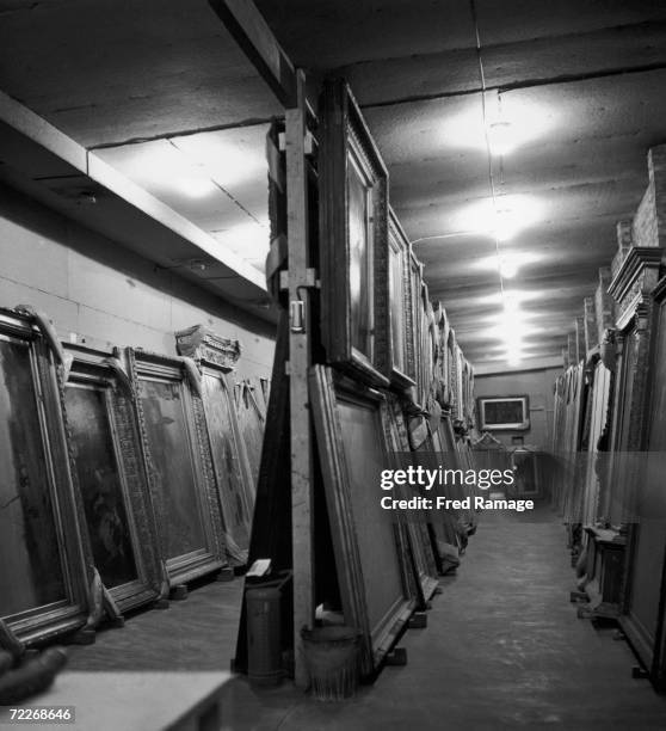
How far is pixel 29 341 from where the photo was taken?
16.0 feet

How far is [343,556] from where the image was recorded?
11.3 ft

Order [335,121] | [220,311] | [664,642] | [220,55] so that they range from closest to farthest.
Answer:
[664,642]
[335,121]
[220,55]
[220,311]

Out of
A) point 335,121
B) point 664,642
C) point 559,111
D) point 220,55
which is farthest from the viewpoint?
point 559,111

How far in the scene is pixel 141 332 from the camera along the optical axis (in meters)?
7.92

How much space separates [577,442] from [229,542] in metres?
4.73

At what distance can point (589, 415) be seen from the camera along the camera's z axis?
8.80 meters

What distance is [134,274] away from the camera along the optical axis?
781cm

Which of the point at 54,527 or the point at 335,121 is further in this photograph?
the point at 54,527

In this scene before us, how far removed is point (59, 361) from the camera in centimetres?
500

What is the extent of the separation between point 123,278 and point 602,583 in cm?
517

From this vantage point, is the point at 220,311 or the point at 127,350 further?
the point at 220,311

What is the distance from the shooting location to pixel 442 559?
22.4ft

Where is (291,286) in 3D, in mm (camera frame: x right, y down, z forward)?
(-198, -381, 3662)

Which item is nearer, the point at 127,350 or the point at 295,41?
the point at 295,41

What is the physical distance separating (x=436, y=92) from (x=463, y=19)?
3.14 ft

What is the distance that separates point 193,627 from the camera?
15.8 feet

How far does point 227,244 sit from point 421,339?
254 cm

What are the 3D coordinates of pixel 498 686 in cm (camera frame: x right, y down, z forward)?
(75, 145, 345)

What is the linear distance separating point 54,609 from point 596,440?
205 inches

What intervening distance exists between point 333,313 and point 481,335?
13.8 meters

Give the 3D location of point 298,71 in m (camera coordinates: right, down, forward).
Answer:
(-0.16, -1.41, 3.66)

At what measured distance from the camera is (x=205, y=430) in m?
7.13
